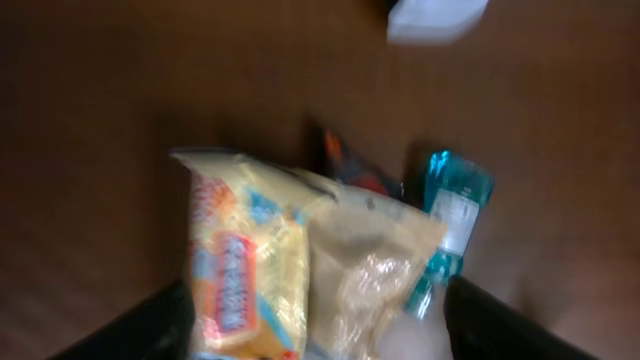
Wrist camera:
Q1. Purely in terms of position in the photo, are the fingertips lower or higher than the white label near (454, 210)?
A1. lower

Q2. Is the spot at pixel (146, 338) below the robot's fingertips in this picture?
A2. yes

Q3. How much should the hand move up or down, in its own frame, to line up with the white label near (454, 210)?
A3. down: 10.8 centimetres

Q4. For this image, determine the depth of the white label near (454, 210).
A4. 34.5 centimetres

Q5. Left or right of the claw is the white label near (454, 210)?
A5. right

